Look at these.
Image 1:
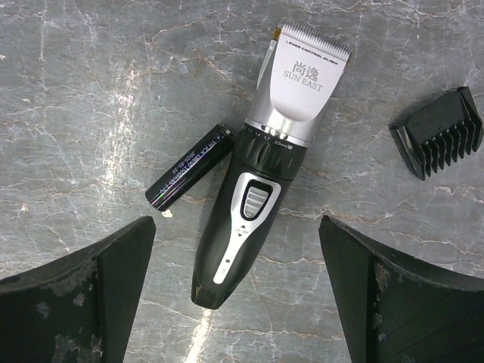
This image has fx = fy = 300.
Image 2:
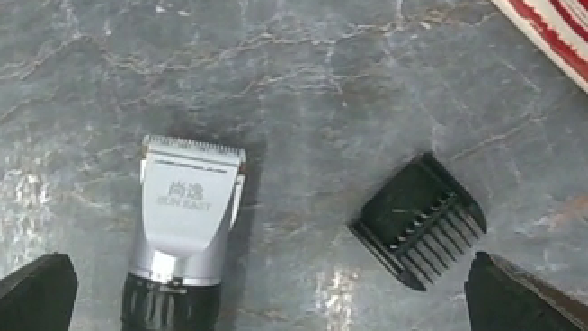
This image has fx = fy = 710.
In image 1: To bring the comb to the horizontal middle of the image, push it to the left.
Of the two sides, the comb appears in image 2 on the right.
